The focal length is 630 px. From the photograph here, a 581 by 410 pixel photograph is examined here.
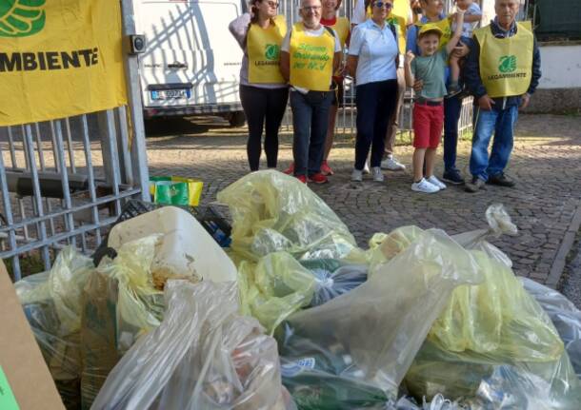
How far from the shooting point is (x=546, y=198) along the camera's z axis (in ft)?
18.4

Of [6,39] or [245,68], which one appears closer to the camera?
[6,39]

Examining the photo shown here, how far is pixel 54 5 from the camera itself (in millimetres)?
3068

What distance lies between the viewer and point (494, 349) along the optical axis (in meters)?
2.38

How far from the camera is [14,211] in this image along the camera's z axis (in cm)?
530

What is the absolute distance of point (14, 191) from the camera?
3.83 metres

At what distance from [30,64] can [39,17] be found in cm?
23

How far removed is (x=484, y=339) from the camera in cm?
239

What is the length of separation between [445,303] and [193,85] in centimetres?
732

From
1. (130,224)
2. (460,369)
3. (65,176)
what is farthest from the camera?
(65,176)

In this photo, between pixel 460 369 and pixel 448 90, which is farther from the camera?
pixel 448 90

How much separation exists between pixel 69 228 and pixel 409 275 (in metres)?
1.97

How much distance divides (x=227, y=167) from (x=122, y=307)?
17.0 feet

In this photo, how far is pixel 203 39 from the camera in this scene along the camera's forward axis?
29.6ft

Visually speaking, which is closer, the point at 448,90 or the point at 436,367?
the point at 436,367

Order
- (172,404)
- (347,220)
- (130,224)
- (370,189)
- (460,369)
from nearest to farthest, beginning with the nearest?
(172,404) < (460,369) < (130,224) < (347,220) < (370,189)

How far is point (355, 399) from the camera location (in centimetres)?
224

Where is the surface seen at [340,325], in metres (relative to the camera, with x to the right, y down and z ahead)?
(0.19, 0.47, 2.42)

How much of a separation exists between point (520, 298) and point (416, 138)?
3.43m

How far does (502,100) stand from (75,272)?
446cm

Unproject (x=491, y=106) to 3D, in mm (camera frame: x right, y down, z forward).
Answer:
(1875, -922, 5840)

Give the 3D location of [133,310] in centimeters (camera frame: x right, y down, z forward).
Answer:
(-53, 36, 212)

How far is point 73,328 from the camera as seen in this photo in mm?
2375
